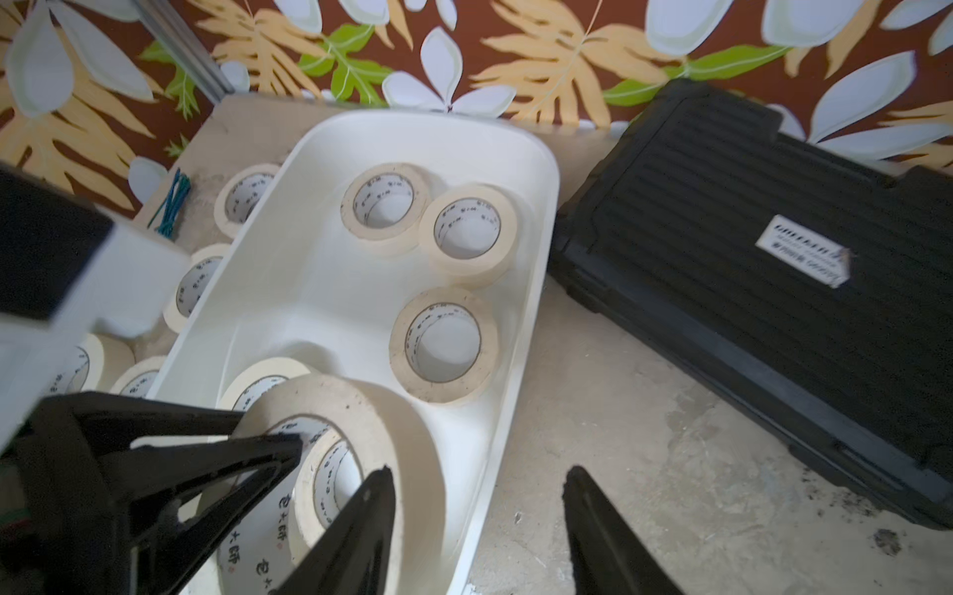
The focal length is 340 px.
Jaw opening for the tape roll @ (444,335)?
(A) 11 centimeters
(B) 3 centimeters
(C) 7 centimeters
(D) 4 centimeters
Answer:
(A) 11 centimeters
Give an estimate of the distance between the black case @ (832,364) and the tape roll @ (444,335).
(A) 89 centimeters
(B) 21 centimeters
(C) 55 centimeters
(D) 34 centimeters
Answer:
(D) 34 centimeters
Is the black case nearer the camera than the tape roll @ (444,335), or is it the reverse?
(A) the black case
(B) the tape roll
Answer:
(A) the black case
